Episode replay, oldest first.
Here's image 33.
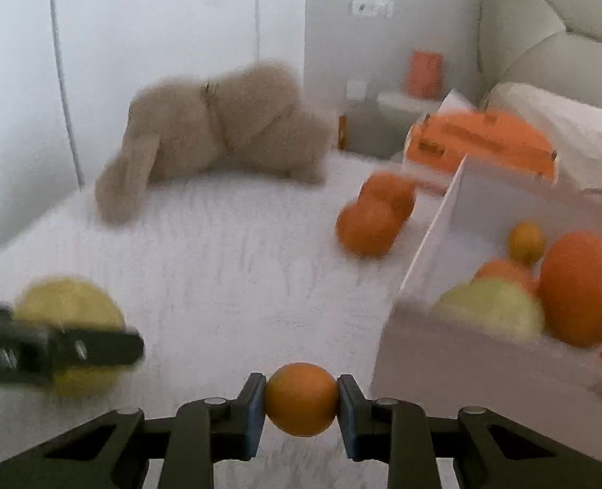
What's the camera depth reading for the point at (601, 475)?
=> Seen from the camera, the point at (601, 475) lies at a depth of 48 millimetres.
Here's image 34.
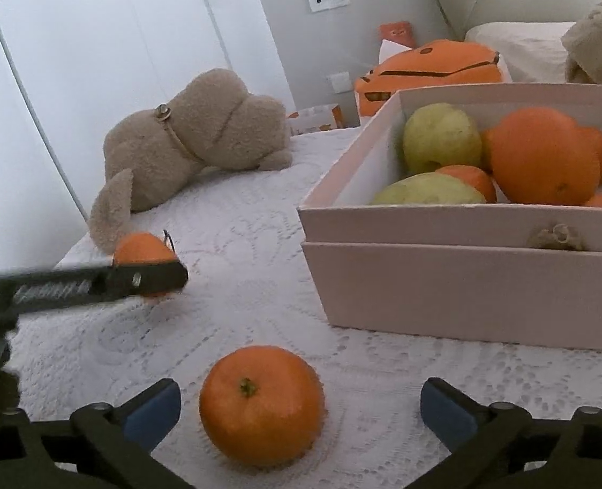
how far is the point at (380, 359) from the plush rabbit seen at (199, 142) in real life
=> The distance separating the plush rabbit seen at (199, 142) and the point at (380, 359) is roughly 308 millimetres.
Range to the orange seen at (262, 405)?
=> The camera's distance to the orange seen at (262, 405) comes out to 120 millimetres.
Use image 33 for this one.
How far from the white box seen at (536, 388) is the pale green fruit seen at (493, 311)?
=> The direct distance between the pale green fruit seen at (493, 311) and the white box seen at (536, 388) works out to 41 millimetres.
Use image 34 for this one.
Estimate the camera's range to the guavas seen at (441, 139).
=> The guavas seen at (441, 139) lies at roughly 250 millimetres from the camera.
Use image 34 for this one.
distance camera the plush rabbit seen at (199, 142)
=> From the lens, the plush rabbit seen at (199, 142) is about 395 millimetres away.
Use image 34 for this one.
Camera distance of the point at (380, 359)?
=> The image puts the point at (380, 359) at a depth of 170 millimetres.
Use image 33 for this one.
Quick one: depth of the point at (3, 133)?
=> The image puts the point at (3, 133) at a depth of 473 millimetres.
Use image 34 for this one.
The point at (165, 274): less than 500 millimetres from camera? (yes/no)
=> yes
